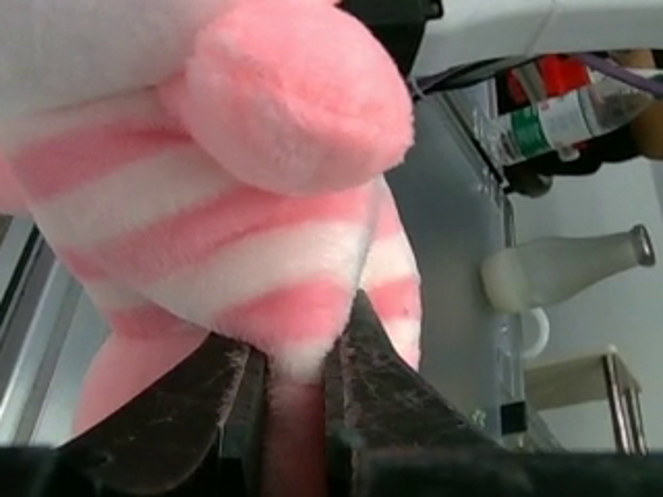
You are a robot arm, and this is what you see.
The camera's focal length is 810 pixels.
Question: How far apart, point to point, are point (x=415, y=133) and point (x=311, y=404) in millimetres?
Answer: 709 mm

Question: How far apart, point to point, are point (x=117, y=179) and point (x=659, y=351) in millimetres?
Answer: 2749 mm

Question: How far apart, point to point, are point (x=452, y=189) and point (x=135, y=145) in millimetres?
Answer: 754 mm

